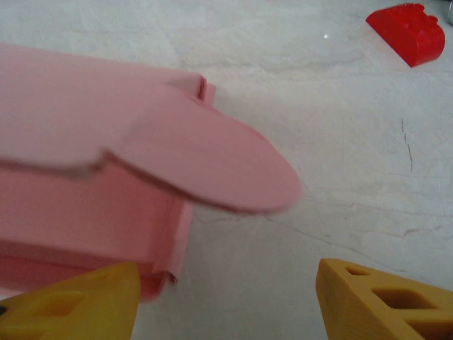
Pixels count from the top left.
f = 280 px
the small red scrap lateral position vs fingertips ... 15.3 cm right
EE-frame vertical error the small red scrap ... 7.5 cm up
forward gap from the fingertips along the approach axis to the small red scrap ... 18.6 cm
